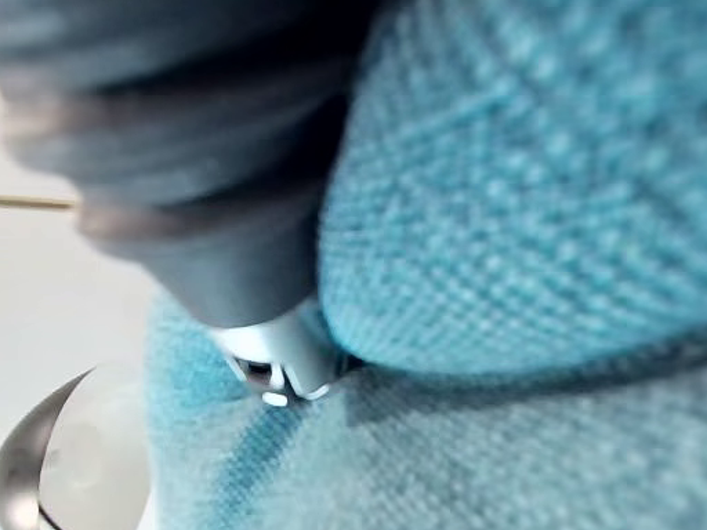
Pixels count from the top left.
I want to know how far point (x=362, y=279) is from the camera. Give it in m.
0.066 m
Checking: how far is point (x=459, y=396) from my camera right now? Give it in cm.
6.7 cm
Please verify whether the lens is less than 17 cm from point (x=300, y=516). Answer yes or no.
Yes
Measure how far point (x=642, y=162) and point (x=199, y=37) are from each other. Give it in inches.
2.2 in
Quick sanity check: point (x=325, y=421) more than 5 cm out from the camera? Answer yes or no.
Yes
